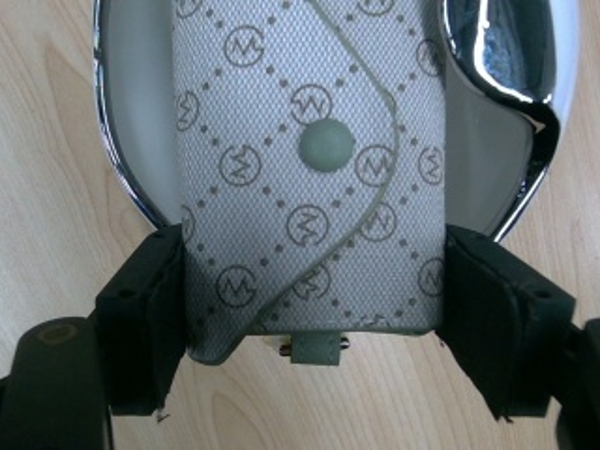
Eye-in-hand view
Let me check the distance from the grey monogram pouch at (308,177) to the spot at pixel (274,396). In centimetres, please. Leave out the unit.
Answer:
17.6
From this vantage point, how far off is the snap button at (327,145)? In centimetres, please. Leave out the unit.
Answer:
7.7
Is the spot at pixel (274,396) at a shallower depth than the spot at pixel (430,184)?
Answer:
no
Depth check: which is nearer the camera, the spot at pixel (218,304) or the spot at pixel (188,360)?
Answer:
spot at pixel (218,304)
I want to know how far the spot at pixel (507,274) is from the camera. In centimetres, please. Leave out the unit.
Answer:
7.3
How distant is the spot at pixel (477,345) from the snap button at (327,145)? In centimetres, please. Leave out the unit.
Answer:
4.8
